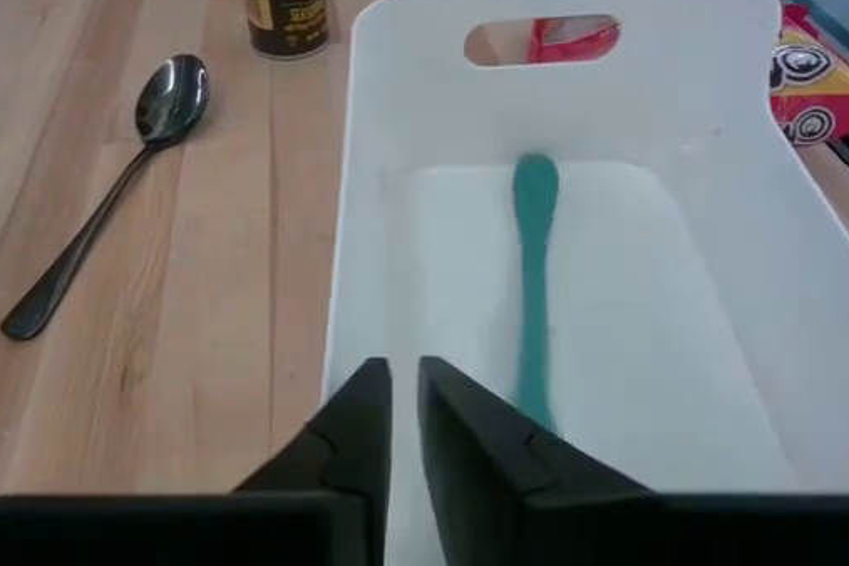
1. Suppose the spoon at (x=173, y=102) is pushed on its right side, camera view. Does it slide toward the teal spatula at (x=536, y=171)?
no
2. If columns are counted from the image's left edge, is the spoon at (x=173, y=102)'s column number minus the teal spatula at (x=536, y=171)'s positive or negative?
negative
